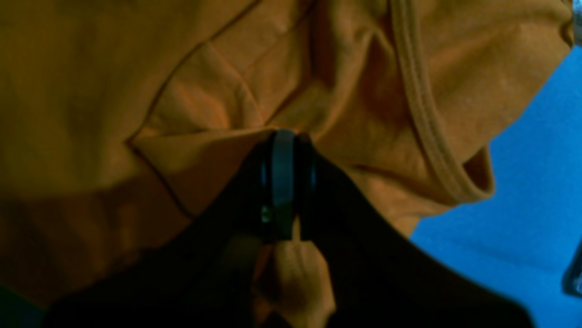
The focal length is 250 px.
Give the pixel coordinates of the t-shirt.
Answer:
[136, 68]

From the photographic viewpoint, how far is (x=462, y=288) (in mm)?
48
